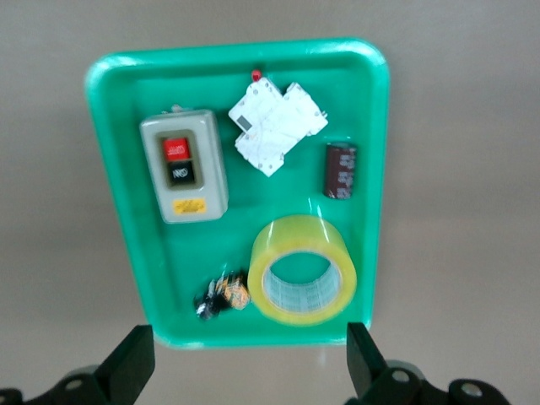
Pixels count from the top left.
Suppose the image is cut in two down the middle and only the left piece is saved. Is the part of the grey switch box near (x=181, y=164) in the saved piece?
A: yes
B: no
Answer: A: yes
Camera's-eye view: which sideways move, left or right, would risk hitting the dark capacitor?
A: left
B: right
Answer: B: right
